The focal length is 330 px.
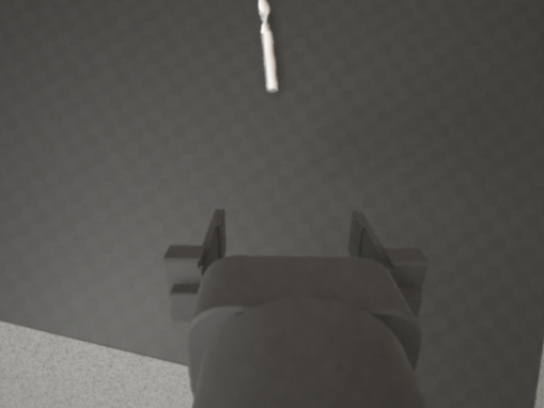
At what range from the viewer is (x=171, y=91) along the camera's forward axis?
0.875 feet

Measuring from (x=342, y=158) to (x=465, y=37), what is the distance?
0.14 metres

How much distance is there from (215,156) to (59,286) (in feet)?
0.52

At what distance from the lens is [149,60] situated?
0.27m

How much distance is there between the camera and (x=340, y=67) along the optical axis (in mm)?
268

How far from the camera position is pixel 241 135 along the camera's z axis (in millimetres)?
266

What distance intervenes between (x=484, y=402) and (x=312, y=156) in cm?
22.4

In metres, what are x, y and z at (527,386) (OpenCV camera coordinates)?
(0.190, 0.135, 0.260)

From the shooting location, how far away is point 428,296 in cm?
26.2

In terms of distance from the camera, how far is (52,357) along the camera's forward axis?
850mm

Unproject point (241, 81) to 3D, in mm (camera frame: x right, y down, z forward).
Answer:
(-26, -101, 267)

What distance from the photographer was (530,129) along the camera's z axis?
267 mm

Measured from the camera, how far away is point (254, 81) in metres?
0.27

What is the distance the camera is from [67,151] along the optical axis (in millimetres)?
264

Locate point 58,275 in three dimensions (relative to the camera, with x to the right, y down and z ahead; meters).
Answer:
(-0.169, 0.055, 0.260)
